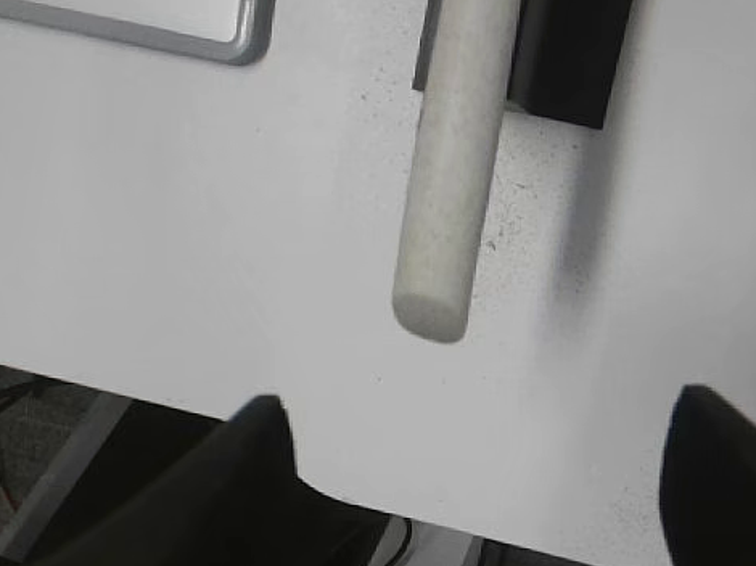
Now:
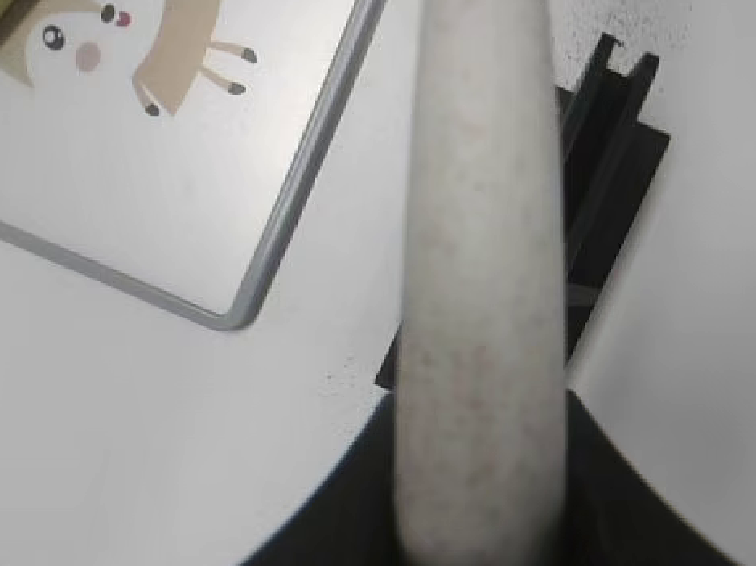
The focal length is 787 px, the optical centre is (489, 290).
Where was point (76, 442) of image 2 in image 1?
[115, 227]
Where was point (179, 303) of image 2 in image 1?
[180, 41]
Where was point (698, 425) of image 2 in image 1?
out of view
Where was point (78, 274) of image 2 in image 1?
[70, 37]
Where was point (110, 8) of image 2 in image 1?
out of view
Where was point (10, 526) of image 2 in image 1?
[72, 331]
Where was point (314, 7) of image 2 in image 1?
out of view
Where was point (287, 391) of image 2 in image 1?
[320, 122]
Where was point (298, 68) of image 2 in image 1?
out of view
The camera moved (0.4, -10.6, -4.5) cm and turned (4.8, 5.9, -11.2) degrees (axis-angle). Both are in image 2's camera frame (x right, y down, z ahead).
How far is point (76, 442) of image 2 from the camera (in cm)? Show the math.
Match in image 1: (115, 227)
Lens distortion: small
With the camera's turn undone = (115, 227) rotated by (-4.8, -5.9, 11.2) degrees = (28, 208)
Parallax in y = 208 - 442 = -234 px
Pixels from centre = 208 - 290 = -82 px
Depth = (focal length * move down - pixels from centre * move ahead) / parallax = (787 * (-10.6) - (-82) * (-4.5)) / (-234) = (-8342.2 - 369) / (-234) = -8711.2 / (-234) = 37.2 cm
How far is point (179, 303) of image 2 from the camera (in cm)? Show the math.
Match in image 1: (180, 41)
Lens distortion: small
With the camera's turn undone = (180, 41) rotated by (-4.8, -5.9, 11.2) degrees = (142, 39)
Parallax in y = 39 - 303 = -264 px
Pixels from centre = 39 - 290 = -251 px
Depth = (focal length * move down - pixels from centre * move ahead) / parallax = (787 * (-10.6) - (-251) * (-4.5)) / (-264) = (-8342.2 - 1129.5) / (-264) = -9471.7 / (-264) = 35.9 cm
